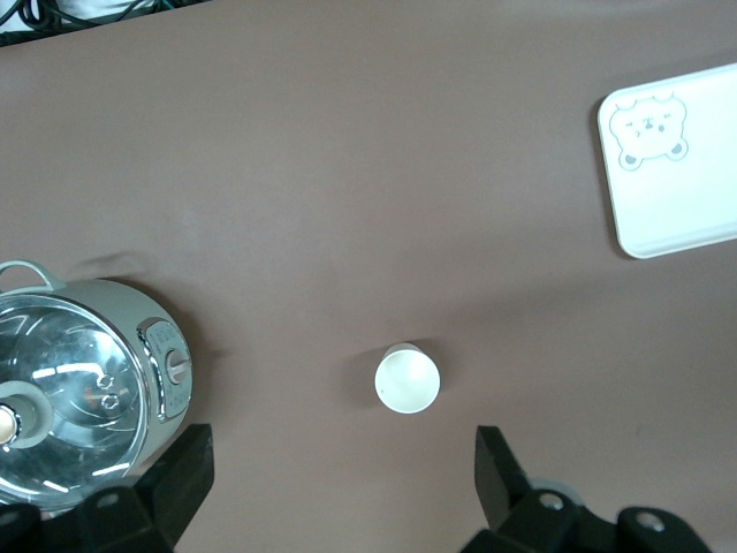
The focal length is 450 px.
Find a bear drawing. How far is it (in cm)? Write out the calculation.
Location: (648, 127)
Endpoints: (617, 139), (682, 124)
Size in the image = √((682 − 617)² + (139 − 124)²) = 67 px
Actual size ≈ 8.8 cm
Distance from the camera = focal length × actual size ÷ size in the image = 450 × 8.8 ÷ 67 = 59.1 cm
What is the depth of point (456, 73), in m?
0.579
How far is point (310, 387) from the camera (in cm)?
61.3
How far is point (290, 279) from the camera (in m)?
0.600
